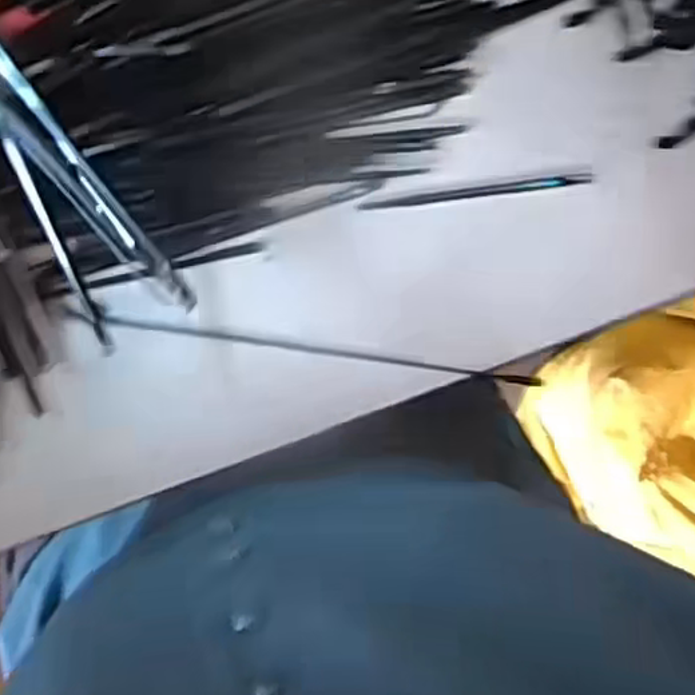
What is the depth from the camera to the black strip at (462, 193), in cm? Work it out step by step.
Opposite edges: (359, 207), (592, 177)
Actual size parallel to the image plane: about 9.7 cm
Size in pixels = sqrt((592 - 359)^2 + (207 - 177)^2) = 235 px
Focal length: about 880 px
Depth = focal length * actual size / size in pixels = 880 * 9.7 / 235 = 36.3 cm
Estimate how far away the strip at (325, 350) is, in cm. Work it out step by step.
Opposite edges: (63, 311), (543, 383)
Actual size parallel to the image plane: about 20.0 cm
Size in pixels = sqrt((543 - 63)^2 + (383 - 311)^2) = 485 px
Depth = focal length * actual size / size in pixels = 880 * 20.0 / 485 = 36.3 cm
